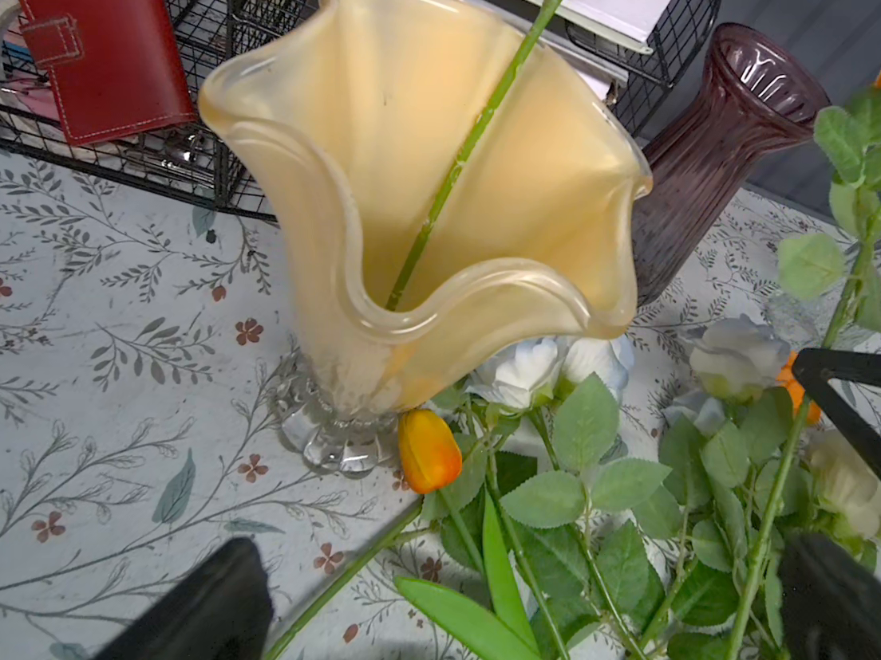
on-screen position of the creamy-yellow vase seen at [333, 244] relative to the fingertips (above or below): above
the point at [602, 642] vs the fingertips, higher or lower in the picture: lower
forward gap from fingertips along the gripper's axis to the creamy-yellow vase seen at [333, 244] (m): 0.065
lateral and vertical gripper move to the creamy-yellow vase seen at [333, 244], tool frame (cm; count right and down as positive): -4.9, -2.7
